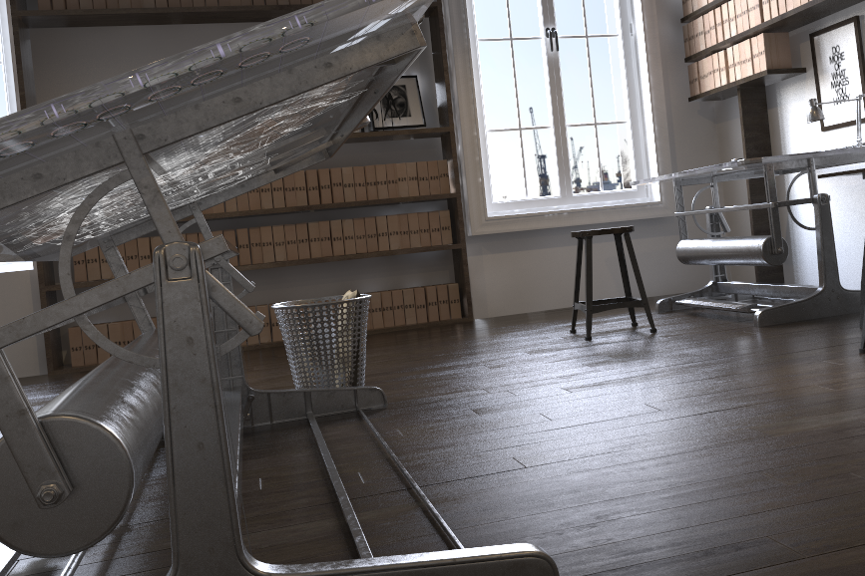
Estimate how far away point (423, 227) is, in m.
5.71
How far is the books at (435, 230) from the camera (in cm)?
575.8
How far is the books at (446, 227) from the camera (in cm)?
577.4
